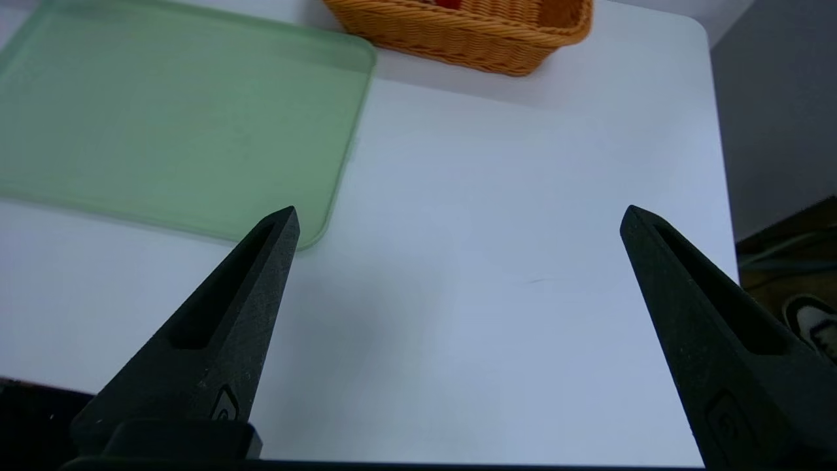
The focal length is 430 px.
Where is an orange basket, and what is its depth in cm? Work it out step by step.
Position in the image: (458, 33)
Edges: (363, 38), (584, 38)
Size in pixels = 584 - 363 = 221 px
True size: about 23.6 cm
Depth = focal length * true size / size in pixels = 430 * 23.6 / 221 = 45.9 cm
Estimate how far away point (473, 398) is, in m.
0.350
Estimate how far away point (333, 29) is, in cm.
49.5
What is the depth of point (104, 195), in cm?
39.3
